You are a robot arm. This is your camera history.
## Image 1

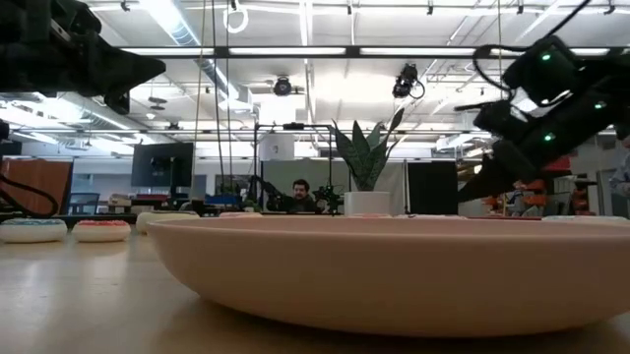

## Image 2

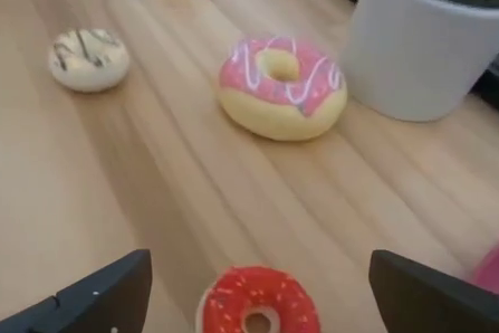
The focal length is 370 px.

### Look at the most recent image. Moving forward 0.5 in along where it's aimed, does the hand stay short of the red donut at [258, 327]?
yes

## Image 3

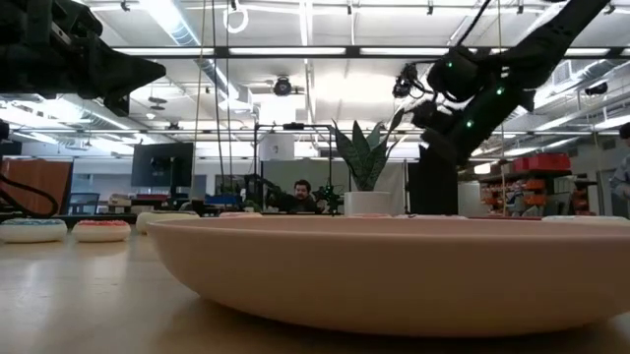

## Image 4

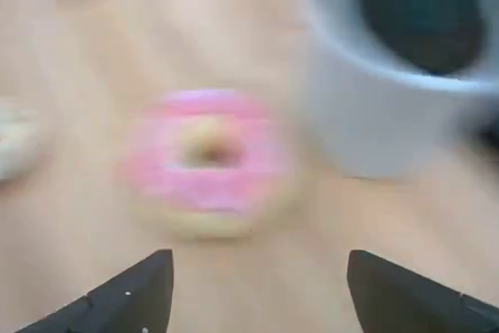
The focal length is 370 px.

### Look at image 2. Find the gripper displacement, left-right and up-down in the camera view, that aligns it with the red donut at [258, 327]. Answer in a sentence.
You'd go 0.0 in to the left and 1.7 in down.

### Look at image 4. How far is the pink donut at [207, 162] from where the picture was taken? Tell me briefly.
About 7.1 in from the camera.

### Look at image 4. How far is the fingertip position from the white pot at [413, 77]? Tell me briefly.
Estimated at 4.2 in.

